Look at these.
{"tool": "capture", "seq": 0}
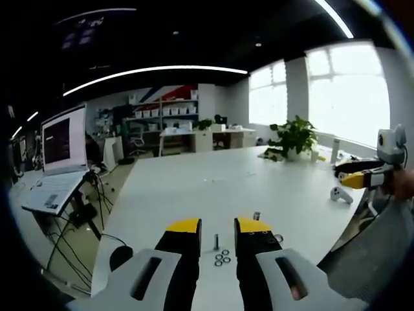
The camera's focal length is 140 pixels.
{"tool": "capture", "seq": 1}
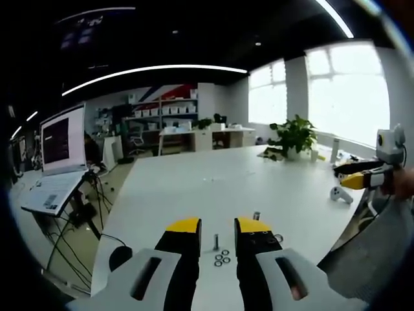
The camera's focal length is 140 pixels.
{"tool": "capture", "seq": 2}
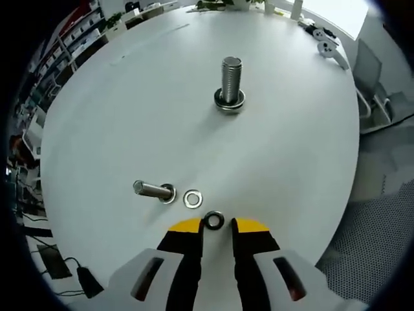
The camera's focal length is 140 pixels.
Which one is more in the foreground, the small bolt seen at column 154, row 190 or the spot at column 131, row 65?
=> the small bolt seen at column 154, row 190
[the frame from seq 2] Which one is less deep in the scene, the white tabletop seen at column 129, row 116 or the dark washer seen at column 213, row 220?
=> the dark washer
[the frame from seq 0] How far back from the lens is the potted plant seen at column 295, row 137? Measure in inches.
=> 33.7in
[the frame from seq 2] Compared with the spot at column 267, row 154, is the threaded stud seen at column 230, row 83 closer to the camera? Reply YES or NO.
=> YES
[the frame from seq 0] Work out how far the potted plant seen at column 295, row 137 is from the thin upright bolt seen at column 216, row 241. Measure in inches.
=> 34.6in
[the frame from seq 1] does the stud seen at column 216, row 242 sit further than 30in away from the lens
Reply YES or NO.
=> NO
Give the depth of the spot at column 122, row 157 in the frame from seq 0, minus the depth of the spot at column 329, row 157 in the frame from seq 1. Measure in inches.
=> 85.4in
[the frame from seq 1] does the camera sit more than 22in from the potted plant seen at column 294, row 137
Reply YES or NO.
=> YES
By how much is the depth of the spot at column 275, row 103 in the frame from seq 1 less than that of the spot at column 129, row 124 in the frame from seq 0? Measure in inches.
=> 54.8in
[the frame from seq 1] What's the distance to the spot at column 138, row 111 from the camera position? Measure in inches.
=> 172.6in
